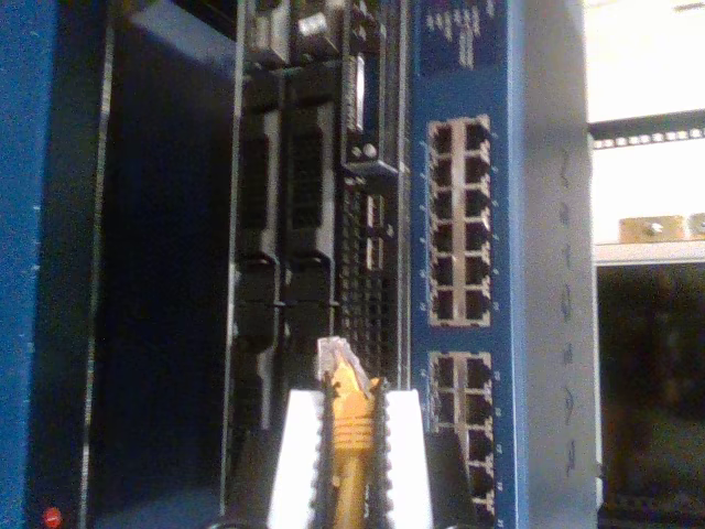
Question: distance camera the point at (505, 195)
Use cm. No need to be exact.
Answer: About 27 cm.

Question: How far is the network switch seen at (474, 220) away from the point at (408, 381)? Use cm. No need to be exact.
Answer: About 7 cm.

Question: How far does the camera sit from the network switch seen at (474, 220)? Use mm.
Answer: About 276 mm.

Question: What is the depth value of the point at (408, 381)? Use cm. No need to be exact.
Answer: About 28 cm.

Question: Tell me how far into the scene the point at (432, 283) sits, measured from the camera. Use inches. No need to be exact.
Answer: About 11 in.

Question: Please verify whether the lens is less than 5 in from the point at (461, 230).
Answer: No.

